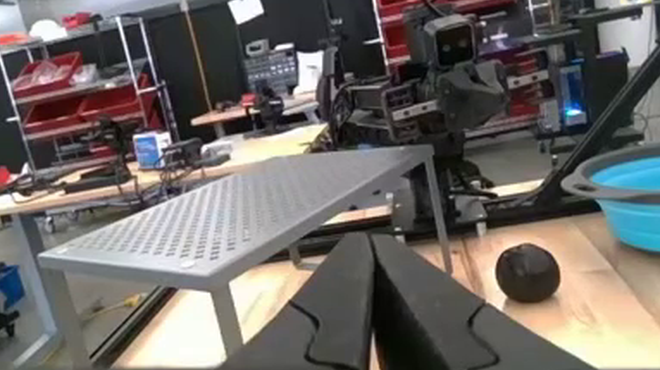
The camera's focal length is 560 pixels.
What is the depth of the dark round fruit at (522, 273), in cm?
50.6
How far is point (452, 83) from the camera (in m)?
0.568
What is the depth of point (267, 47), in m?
4.715
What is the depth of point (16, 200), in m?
2.312
